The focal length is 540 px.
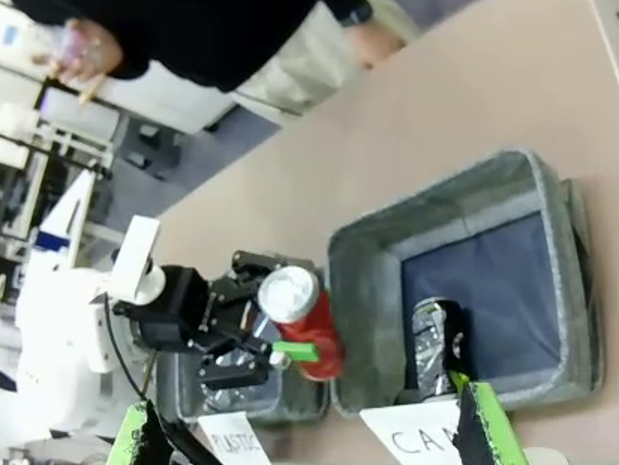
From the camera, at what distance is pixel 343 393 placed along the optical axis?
1.952ft

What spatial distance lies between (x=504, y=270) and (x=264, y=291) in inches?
10.46

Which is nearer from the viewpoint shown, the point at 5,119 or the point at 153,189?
the point at 153,189

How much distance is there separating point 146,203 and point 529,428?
4.132 m

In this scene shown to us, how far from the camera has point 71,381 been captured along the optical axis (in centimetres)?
53.5

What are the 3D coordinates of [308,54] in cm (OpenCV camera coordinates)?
(-0.2, -35.2, 104.7)

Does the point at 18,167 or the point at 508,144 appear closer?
the point at 508,144

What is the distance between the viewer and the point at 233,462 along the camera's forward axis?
2.475 ft

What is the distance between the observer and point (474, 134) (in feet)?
2.136

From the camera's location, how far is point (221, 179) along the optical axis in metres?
1.161

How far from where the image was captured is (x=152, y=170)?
400.4 centimetres

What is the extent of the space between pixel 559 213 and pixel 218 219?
2.576 feet

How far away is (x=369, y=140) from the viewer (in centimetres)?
80.8

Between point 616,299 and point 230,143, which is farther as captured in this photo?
point 230,143

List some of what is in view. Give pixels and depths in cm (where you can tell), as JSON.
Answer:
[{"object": "basket", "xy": [534, 183]}, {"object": "silver can", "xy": [432, 342], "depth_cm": 53.9}, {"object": "red can", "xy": [302, 320], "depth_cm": 44.3}]

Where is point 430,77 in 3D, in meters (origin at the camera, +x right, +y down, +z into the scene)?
(0.170, -0.219, 0.739)

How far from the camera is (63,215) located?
2.362 meters

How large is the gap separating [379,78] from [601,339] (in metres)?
0.530
